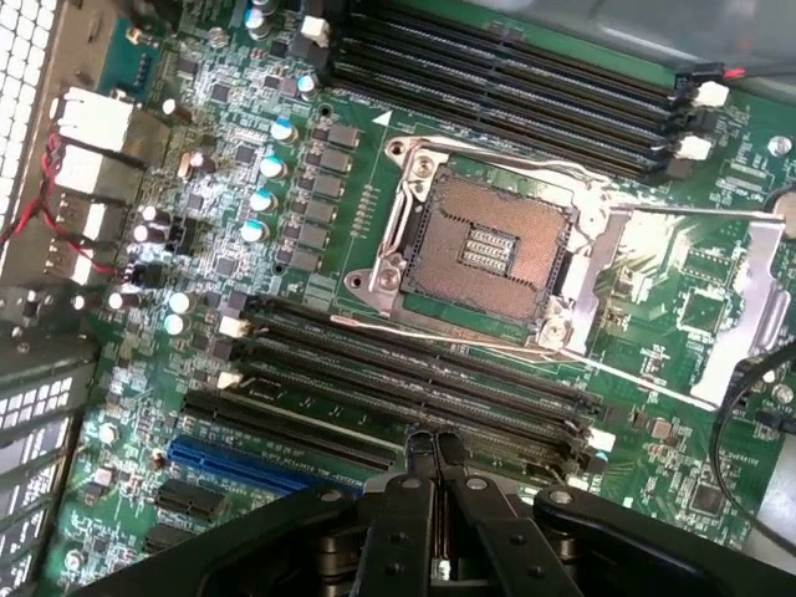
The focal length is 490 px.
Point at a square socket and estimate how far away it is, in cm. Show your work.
Pixel: (485, 249)
Endpoints: (418, 227), (557, 272)
Span in the image = √((557 − 418)² + (272 − 227)²) = 146 px
True span ≈ 5.8 cm
Distance from the camera = focal length × true span / span in the image = 490 × 5.8 / 146 = 19.5 cm
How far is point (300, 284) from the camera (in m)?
0.200
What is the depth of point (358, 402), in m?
0.200
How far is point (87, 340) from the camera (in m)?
0.202
